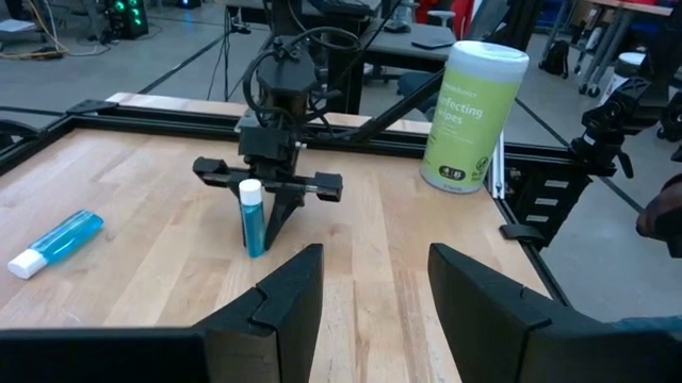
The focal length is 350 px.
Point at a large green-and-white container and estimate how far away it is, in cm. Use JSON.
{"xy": [486, 65], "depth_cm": 45.8}
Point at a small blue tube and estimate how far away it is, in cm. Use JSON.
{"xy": [249, 185], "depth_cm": 36.3}
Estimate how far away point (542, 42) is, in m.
5.692
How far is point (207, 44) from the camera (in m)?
4.405
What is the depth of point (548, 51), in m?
5.073
